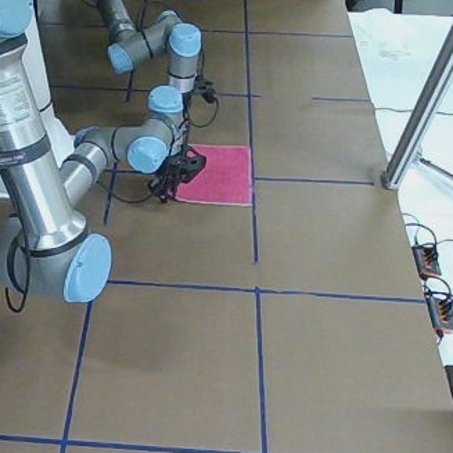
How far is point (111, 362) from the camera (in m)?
1.121
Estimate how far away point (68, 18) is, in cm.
197.4
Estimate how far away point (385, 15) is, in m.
2.194
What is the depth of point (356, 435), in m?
1.031
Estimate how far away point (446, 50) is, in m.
1.120
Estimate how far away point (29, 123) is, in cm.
70.5
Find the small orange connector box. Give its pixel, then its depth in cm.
(425, 255), 137.9 cm
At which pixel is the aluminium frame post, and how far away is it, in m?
(439, 96), 1.189 m
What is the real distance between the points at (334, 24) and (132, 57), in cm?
105.3
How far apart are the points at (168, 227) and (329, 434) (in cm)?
64.9
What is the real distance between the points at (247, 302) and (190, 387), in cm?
26.4
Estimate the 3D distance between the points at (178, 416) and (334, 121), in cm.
111.5
